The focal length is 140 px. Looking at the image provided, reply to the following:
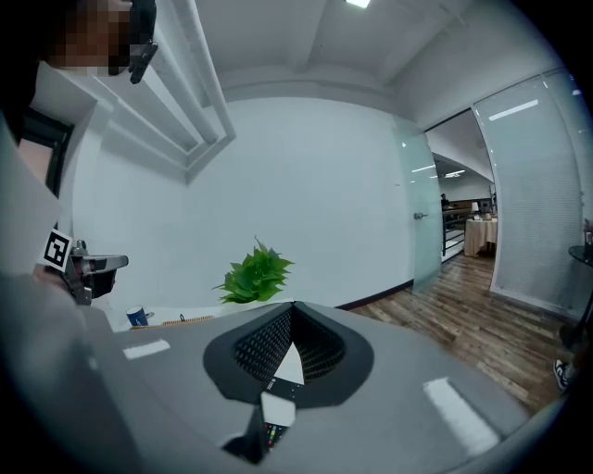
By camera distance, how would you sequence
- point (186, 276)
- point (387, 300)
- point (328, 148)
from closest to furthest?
point (186, 276)
point (328, 148)
point (387, 300)

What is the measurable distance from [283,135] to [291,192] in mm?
599

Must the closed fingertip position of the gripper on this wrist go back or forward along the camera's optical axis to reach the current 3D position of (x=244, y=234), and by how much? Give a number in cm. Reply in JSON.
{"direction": "forward", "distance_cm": 112.4}

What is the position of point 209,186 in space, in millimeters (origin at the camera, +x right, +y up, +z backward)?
(-796, 457, -1156)

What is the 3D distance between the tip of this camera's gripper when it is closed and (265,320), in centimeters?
3.2

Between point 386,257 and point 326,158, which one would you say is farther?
point 386,257

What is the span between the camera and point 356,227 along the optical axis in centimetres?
139.4

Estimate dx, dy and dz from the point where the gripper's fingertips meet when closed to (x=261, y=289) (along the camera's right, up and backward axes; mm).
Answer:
(-100, -121, -321)

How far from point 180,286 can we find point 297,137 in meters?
1.72

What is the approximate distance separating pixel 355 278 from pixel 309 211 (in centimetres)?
89.7

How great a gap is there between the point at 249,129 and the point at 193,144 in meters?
0.60

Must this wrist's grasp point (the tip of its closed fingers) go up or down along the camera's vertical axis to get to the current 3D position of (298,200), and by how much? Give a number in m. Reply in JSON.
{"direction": "up", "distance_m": 0.379}

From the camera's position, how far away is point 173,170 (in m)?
0.92

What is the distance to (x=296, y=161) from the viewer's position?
1252 mm

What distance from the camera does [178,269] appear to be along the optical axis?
0.91m

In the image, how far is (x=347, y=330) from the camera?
0.06 meters

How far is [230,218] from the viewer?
120.3 centimetres

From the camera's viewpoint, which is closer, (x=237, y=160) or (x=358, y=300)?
(x=237, y=160)

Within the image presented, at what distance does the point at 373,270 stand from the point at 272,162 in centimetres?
159.8

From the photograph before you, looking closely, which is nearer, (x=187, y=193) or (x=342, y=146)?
(x=187, y=193)

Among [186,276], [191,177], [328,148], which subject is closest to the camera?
[186,276]

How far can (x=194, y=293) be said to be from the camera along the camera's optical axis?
1.05 meters

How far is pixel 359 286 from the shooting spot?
1470 millimetres

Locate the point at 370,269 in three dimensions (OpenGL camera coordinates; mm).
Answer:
(865, -399, -1470)

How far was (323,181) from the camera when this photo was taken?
1.31m

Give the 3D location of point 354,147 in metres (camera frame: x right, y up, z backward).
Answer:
(0.661, 0.974, -1.337)

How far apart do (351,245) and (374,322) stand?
1443 millimetres
